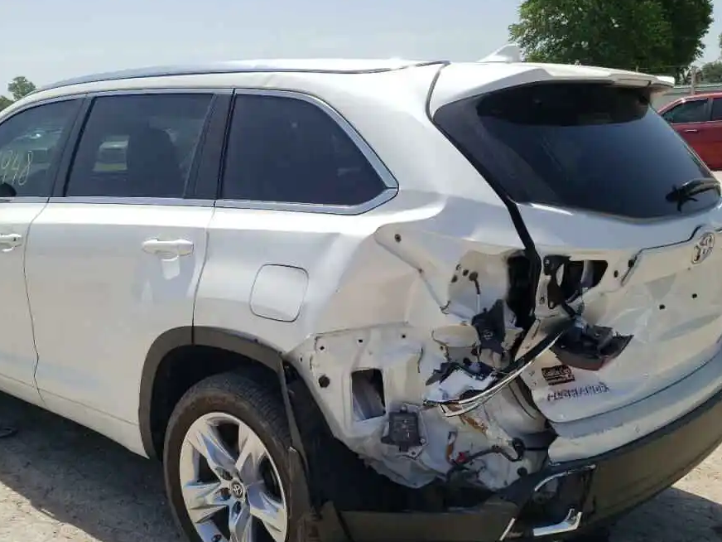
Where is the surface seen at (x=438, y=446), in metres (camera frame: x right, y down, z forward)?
(0.24, 0.54, 2.69)

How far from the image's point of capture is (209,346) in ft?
9.89

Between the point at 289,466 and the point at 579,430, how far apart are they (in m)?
0.91

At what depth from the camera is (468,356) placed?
2.61m

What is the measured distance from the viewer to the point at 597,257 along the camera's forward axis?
2588 mm

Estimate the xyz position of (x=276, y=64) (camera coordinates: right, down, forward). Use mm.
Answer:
(-327, -794, 3307)

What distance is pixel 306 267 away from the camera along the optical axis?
2.75 meters

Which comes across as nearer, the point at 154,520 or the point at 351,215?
the point at 351,215

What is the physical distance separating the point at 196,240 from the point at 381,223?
813 mm

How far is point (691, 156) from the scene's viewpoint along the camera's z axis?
3467 millimetres

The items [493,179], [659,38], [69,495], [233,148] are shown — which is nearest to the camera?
[493,179]

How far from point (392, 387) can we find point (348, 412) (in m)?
0.16

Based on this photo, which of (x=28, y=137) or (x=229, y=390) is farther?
(x=28, y=137)

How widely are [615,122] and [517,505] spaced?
142 centimetres

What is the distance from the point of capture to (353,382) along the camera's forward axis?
2.71 m

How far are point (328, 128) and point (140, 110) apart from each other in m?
1.09

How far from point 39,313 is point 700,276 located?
8.88ft

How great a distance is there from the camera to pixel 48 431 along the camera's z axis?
473cm

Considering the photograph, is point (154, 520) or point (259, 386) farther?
point (154, 520)

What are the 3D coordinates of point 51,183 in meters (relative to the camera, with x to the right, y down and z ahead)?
(-1.43, -0.41, 3.92)

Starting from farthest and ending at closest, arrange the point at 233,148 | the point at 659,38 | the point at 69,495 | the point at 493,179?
the point at 659,38
the point at 69,495
the point at 233,148
the point at 493,179

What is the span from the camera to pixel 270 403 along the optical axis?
2896 mm

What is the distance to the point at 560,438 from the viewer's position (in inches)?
102
